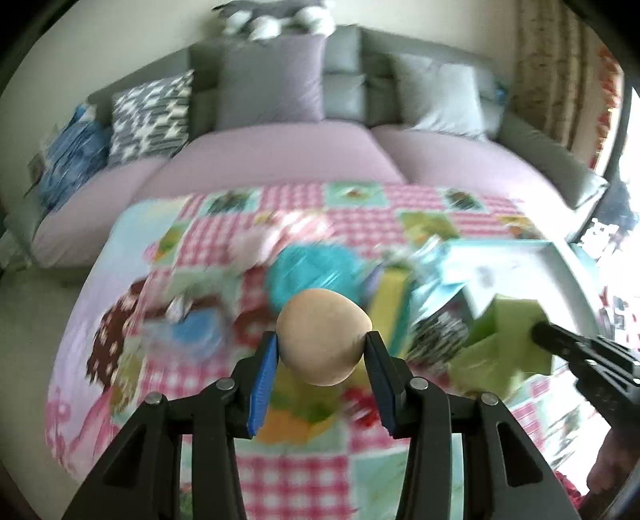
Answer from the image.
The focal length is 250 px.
the leopard-print cloth at (436, 332) depth (centimetres): 23.9
the beige round soft puff at (322, 340) depth (centimetres): 11.9
the spot at pixel (455, 127) distance to camera (centimetres): 74.4
depth at the spot at pixel (167, 335) (centimetres): 21.9
Euclidean the beige round soft puff at (322, 340)–the leopard-print cloth at (436, 332) (centimetres): 17.7
measured distance the spot at pixel (494, 174) to the spot at pixel (167, 335) (centimetres): 89.1
